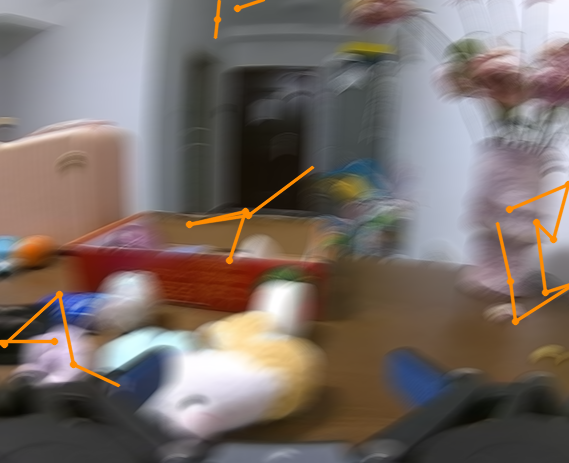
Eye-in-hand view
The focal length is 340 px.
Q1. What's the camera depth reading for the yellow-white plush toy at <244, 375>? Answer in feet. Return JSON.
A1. {"result_ft": 0.6}

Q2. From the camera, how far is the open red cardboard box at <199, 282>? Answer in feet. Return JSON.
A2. {"result_ft": 1.2}

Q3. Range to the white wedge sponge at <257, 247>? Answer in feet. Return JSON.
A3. {"result_ft": 1.4}

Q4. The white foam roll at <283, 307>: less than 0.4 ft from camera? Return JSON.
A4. {"result": false}

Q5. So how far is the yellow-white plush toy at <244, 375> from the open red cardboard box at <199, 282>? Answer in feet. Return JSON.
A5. {"result_ft": 0.6}

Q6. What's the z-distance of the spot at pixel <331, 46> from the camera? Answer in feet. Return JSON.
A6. {"result_ft": 13.9}

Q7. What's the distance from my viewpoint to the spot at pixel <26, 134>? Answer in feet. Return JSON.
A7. {"result_ft": 8.9}

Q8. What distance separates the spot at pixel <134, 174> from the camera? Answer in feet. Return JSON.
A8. {"result_ft": 9.0}

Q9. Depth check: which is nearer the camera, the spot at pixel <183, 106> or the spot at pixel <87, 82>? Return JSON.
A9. {"result": "spot at pixel <87, 82>"}

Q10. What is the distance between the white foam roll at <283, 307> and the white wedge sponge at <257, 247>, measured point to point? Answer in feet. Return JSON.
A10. {"result_ft": 0.5}

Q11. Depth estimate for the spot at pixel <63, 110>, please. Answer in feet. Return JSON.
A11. {"result_ft": 8.6}

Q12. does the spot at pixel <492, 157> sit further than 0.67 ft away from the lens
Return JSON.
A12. {"result": true}

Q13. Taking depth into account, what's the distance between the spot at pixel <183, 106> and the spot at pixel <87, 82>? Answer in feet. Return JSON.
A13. {"result_ft": 3.5}

